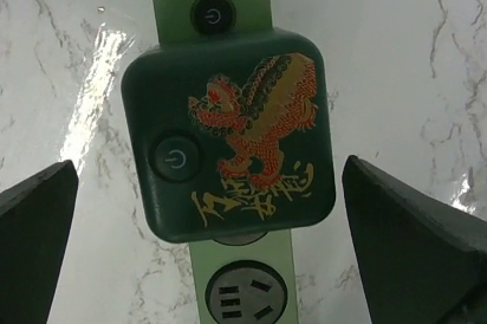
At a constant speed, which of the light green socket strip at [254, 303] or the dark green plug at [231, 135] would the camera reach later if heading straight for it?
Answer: The light green socket strip
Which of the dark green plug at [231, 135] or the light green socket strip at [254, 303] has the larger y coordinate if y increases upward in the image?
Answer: The dark green plug
